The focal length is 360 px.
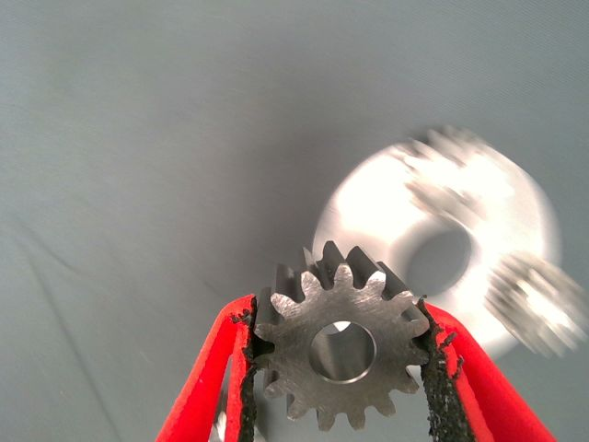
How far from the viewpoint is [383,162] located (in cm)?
19.4

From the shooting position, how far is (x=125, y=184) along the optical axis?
7.28 inches

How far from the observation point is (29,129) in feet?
0.571

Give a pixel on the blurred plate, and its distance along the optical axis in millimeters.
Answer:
[378,207], 194 millimeters

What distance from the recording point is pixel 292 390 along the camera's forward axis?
8.5cm

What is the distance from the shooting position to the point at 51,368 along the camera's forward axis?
0.207 m

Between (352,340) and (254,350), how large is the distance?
2.6cm

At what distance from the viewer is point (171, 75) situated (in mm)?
173

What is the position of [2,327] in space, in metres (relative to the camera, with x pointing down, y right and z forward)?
(0.057, -0.166, 0.198)

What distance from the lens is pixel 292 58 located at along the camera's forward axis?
6.96 inches

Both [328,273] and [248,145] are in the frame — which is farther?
[248,145]

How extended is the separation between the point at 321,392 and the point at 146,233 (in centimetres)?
14.3

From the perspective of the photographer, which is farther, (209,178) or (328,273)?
(209,178)

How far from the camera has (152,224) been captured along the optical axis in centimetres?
19.2

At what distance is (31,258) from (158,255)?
0.067 meters

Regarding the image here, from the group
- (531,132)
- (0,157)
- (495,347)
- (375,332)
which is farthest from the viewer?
(495,347)

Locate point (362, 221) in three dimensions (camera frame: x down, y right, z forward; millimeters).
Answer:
(-2, 33, 195)

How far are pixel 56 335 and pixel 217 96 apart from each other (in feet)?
0.531
